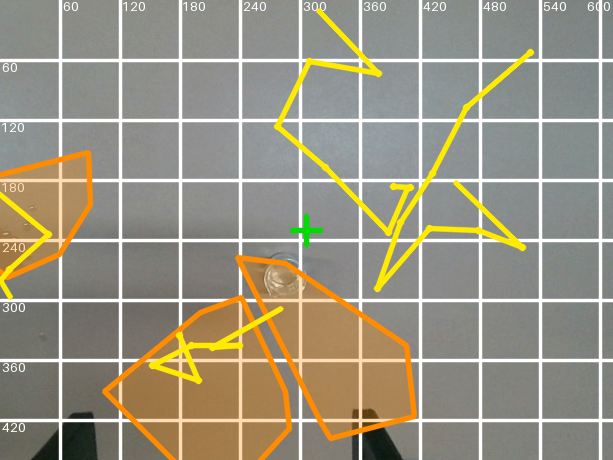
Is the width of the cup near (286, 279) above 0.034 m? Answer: yes
